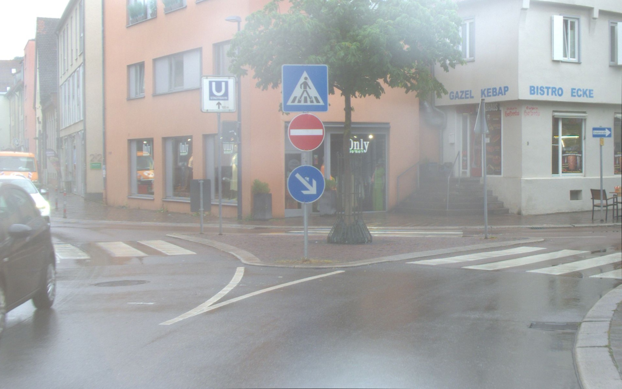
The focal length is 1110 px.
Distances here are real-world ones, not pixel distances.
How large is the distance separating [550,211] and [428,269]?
17349mm

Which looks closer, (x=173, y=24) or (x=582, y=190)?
(x=582, y=190)

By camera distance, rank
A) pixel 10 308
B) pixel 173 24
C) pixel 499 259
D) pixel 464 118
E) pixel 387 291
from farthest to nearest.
pixel 173 24 > pixel 464 118 > pixel 499 259 > pixel 387 291 > pixel 10 308

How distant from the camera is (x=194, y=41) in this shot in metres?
38.0

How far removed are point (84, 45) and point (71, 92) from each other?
1185 centimetres

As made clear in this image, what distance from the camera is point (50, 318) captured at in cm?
1188

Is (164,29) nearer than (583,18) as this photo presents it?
No

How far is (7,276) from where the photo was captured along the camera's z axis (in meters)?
10.3

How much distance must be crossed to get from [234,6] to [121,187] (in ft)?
43.5

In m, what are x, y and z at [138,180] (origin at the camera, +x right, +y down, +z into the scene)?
(-6.70, -0.39, 43.63)

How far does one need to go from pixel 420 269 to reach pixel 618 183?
20038mm

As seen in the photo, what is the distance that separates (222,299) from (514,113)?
73.4 ft

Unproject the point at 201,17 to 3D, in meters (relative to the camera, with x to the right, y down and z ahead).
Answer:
(-3.60, -5.78, 37.30)

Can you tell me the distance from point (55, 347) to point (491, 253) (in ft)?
39.7

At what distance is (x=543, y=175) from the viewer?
33564 millimetres

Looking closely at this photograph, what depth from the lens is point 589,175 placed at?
34835 mm

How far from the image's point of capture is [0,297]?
9951mm

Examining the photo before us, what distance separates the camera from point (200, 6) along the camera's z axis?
37.4 meters

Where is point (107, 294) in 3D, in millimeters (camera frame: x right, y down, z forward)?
(-2546, 1296, 13989)

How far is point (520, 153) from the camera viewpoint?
33.7 meters

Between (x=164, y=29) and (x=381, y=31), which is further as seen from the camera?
(x=164, y=29)

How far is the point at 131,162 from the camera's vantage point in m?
44.3

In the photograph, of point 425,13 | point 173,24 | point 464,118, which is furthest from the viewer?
point 173,24
